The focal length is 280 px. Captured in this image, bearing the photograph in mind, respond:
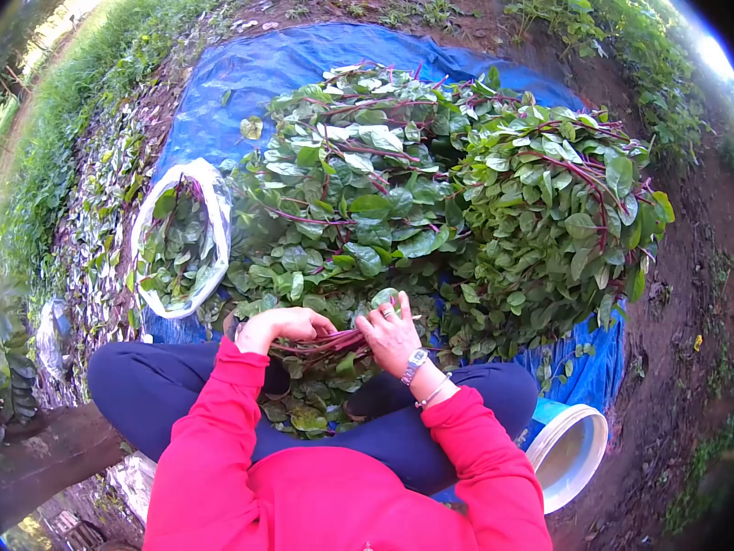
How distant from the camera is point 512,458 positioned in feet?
0.89

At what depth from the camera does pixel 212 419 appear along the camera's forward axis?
0.28m

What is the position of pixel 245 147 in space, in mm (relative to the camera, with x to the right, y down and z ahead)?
(-336, -364, 684)

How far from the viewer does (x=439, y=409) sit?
0.35 metres

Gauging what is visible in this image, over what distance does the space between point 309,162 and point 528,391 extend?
0.62 m

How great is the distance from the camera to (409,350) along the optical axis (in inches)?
16.06

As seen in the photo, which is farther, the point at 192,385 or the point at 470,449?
the point at 192,385

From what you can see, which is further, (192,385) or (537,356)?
(537,356)

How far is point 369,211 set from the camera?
611 mm

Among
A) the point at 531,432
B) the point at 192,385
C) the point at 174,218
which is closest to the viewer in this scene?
the point at 192,385

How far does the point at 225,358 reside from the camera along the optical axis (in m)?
0.34

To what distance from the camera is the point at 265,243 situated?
2.107 feet

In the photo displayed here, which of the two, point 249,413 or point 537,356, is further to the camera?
point 537,356

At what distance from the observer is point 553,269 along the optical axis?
49.4 centimetres

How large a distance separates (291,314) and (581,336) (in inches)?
39.02

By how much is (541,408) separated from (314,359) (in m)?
0.59

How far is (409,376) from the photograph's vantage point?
1.264 feet

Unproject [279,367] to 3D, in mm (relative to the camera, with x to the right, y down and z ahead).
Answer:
(-201, 211, 602)

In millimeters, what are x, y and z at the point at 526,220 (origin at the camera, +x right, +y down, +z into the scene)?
(316, -108, 485)

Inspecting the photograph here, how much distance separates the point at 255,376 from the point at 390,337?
206 mm

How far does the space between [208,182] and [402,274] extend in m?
0.54

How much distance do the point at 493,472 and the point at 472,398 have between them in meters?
0.11

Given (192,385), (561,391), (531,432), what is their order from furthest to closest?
(561,391) → (531,432) → (192,385)
